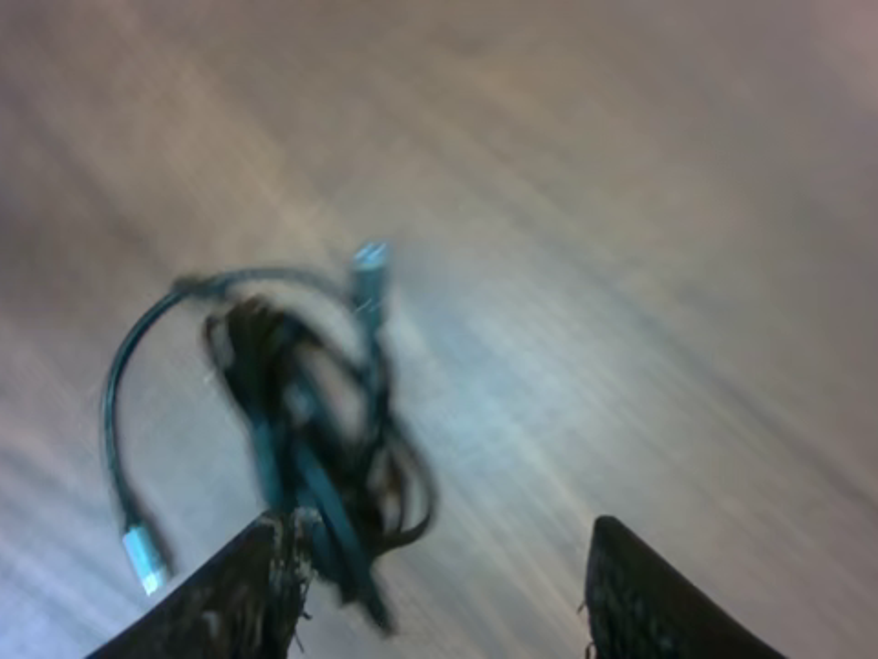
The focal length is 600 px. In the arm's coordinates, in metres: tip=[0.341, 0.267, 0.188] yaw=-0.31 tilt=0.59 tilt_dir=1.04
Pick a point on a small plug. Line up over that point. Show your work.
Small plug: pixel (143, 555)
Where the gripper would land: (396, 455)
Offset right in the image ≈ -0.112 m
Offset up in the image ≈ -0.045 m
Image right, in the arm's axes = (cos(yaw), sin(yaw)) = (cos(-0.31), sin(-0.31)) = (0.952, -0.305)
Image up, in the arm's axes = (-sin(yaw), cos(yaw)) = (0.305, 0.952)
Move = offset right × image right + offset up × image up = -0.112 × (0.952, -0.305) + (-0.045) × (0.305, 0.952) = (-0.120, -0.009) m
New position = tip + move = (0.341, 0.267) + (-0.120, -0.009) = (0.221, 0.258) m
Distance to move = √((-0.120)² + (-0.009)²) = 0.120 m
Lined up already (within 0.02 m)? 0.120 ≥ 0.02, so no
